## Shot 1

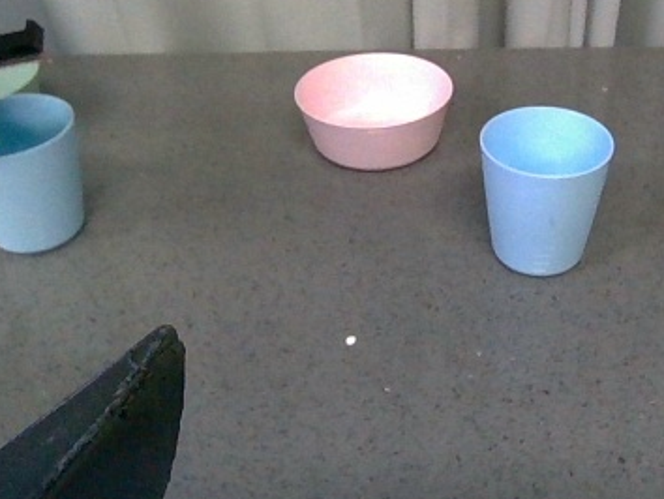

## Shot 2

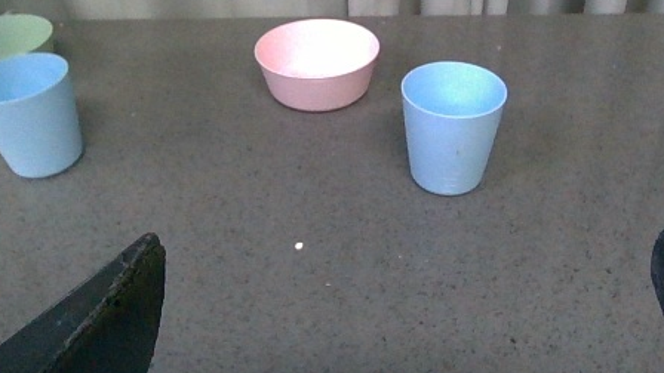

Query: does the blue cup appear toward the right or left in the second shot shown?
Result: right
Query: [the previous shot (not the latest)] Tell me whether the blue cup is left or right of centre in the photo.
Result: right
